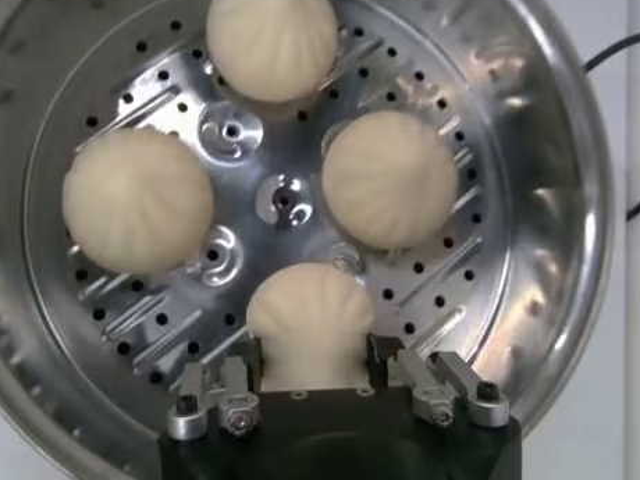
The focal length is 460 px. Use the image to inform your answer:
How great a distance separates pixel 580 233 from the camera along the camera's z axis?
21.3cm

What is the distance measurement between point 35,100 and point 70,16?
4.7 centimetres

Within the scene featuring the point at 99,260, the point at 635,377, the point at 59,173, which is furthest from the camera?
the point at 635,377

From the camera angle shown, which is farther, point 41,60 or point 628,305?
point 628,305

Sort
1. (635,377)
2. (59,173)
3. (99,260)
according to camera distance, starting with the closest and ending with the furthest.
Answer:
(99,260) < (59,173) < (635,377)

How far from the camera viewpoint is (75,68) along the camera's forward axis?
24.8 centimetres

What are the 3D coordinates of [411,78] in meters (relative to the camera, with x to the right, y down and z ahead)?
(0.053, -0.095, 0.274)

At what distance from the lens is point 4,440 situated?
1.134ft

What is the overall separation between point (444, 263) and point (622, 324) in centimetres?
30.8

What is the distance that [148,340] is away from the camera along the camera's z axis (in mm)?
240

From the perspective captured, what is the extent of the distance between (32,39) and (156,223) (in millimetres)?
106

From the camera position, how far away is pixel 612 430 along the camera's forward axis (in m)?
0.452

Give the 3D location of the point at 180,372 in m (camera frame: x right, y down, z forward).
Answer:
(-0.075, 0.071, 0.240)

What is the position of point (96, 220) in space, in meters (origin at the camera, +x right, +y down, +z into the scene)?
(-0.104, -0.009, 0.206)

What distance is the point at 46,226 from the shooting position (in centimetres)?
23.6

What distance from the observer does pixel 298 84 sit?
0.242 meters

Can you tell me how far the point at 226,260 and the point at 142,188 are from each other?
0.213 ft

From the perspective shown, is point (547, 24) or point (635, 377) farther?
point (635, 377)

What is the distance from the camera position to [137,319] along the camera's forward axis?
0.241 meters

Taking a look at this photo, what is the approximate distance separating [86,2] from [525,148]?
0.241 meters

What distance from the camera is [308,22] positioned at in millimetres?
231

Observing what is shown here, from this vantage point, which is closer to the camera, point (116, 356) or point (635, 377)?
point (116, 356)

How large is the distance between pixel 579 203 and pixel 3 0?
0.876ft
